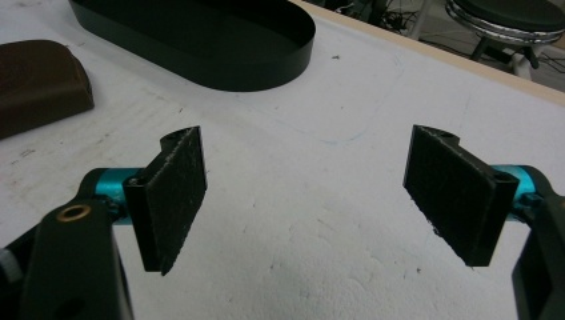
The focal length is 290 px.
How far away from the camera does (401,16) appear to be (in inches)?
70.71

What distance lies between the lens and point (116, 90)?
25.4 centimetres

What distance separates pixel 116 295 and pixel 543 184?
0.348 ft

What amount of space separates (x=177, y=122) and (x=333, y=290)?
0.17m

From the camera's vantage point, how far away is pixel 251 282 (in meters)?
0.16

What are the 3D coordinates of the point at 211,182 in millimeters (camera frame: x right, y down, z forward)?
(-49, 15, 199)

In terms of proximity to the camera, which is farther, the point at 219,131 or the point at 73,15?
the point at 73,15

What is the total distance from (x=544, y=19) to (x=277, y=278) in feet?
3.31

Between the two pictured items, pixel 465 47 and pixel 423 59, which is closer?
pixel 423 59

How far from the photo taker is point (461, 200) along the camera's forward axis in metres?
0.08

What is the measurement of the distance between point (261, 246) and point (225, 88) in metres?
0.15

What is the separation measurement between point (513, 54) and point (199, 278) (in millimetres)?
2080

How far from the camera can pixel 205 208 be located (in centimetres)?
18.5

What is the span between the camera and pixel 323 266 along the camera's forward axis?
0.17m

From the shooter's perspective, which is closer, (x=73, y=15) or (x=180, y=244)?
(x=180, y=244)

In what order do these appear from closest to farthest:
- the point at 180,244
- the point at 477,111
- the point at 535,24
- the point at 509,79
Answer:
the point at 180,244 → the point at 477,111 → the point at 509,79 → the point at 535,24

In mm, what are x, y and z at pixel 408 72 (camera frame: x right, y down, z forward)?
(136, -94, 311)

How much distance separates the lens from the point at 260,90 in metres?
0.27

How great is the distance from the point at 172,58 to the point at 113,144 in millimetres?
99

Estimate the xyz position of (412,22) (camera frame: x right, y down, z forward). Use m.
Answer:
(0.827, -0.873, 1.828)

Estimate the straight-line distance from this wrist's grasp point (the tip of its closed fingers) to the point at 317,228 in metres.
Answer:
0.08

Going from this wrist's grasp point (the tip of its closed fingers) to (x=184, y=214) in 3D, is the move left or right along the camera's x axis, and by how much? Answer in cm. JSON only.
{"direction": "left", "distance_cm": 4.1}

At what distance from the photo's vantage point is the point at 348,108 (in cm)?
26.3

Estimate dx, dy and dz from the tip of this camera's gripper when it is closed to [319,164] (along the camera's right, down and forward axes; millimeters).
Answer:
(19, -3, 104)

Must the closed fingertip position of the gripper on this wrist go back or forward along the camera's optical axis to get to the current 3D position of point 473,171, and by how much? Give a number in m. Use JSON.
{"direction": "back", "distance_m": 0.033}

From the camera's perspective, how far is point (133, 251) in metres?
0.16

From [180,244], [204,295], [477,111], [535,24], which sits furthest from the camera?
[535,24]
